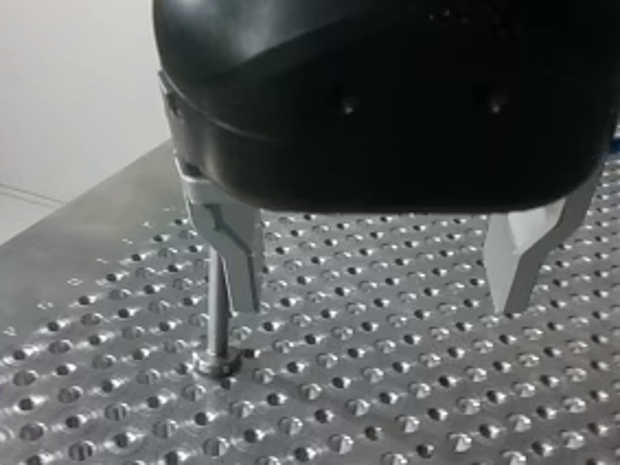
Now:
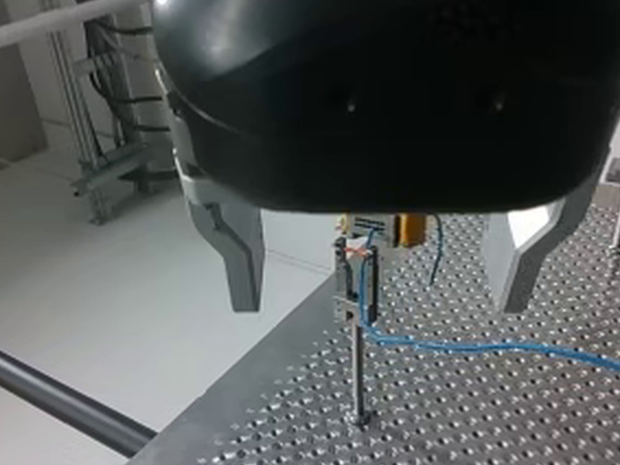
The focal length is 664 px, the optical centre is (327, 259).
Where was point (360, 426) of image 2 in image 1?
[222, 379]
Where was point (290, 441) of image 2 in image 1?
[67, 420]
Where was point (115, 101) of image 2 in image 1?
out of view
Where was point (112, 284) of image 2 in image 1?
out of view
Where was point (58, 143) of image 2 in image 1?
out of view
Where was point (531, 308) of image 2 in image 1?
hidden
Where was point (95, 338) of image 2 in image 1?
out of view
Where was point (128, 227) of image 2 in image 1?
out of view
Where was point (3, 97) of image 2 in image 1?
out of view
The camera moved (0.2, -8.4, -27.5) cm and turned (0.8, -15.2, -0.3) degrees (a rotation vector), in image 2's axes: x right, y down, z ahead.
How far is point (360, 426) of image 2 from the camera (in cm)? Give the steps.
Same point in image 1: (222, 379)
Lens distortion: small
Corrected for the turn = (222, 379) rotated by (-0.8, 15.2, 0.3) degrees = (399, 388)
Disparity in x = 399 - 360 = 39 px
Pixels from centre = 399 - 327 = 72 px
Depth = (focal length × move right - pixels from centre × move ahead) / disparity = (664 × 0.2 - 72 × (-27.5)) / 39 = (132.8 - (-1980)) / 39 = 2112.8 / 39 = 54.2 cm
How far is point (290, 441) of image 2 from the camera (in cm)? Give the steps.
Same point in image 1: (67, 420)
Lens distortion: small
Corrected for the turn = (67, 420) rotated by (-0.8, 15.2, 0.3) degrees = (254, 418)
Disparity in x = 254 - 290 = -36 px
Pixels from centre = 254 - 327 = -73 px
Depth = (focal length × move right - pixels from centre × move ahead) / disparity = (664 × 0.2 - (-73) × (-27.5)) / (-36) = (132.8 - 2007.5) / (-36) = -1874.7 / (-36) = 52.1 cm
